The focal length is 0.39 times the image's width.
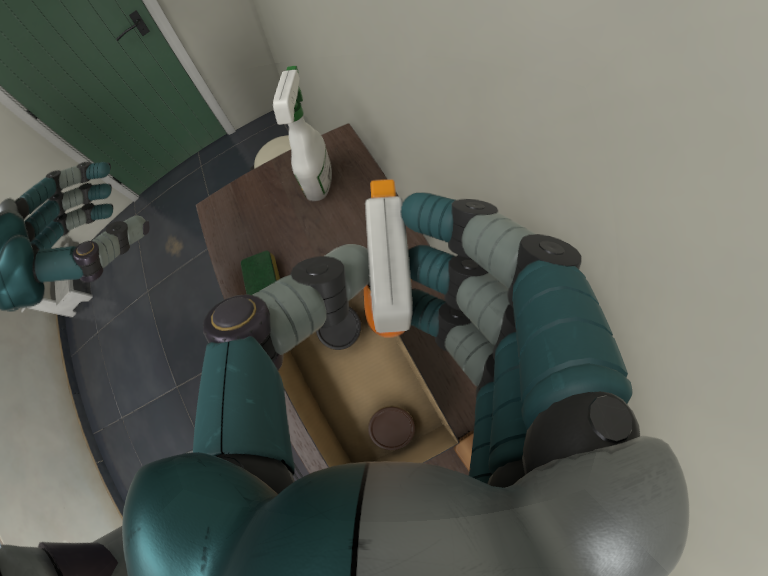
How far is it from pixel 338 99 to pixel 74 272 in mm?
644

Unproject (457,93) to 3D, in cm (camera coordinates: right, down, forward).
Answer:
(7.1, -18.7, 23.8)

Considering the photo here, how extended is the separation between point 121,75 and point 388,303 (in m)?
1.766

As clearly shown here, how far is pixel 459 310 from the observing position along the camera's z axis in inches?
7.66

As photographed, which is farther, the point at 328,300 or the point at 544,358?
the point at 328,300

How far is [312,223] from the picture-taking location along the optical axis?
581mm

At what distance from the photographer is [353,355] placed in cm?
52.6

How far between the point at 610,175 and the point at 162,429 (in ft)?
6.522

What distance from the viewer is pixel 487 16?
143 mm

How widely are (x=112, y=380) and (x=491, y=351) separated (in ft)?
7.196

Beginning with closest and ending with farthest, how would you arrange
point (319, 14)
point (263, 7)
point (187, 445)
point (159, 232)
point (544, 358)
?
point (544, 358) < point (319, 14) < point (263, 7) < point (187, 445) < point (159, 232)

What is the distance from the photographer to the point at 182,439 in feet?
4.031

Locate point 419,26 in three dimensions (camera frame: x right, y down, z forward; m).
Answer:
(0.035, -0.259, 0.213)

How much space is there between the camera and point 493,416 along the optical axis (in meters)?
0.103

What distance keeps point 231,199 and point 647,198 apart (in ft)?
2.318

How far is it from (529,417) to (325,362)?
19.33 inches

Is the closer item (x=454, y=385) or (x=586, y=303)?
(x=586, y=303)

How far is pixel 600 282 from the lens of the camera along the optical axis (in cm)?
19.4

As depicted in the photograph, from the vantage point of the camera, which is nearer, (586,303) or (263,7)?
(586,303)

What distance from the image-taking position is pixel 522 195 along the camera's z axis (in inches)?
9.50

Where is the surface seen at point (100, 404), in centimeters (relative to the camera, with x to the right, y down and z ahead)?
(-190.9, 78.4, 124.2)

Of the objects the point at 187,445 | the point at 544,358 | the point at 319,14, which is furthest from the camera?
the point at 187,445

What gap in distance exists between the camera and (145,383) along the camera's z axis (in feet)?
4.216
